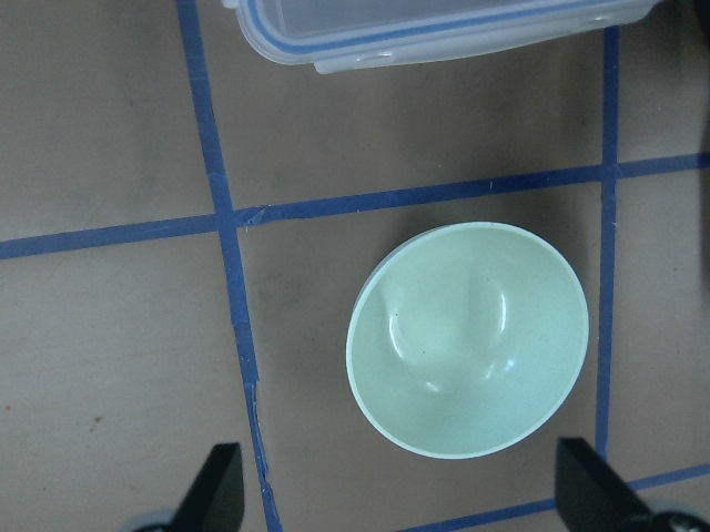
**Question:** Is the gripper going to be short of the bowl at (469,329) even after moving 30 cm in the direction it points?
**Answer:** no

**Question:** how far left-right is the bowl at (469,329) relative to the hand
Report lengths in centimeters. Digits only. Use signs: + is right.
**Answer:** 6.0

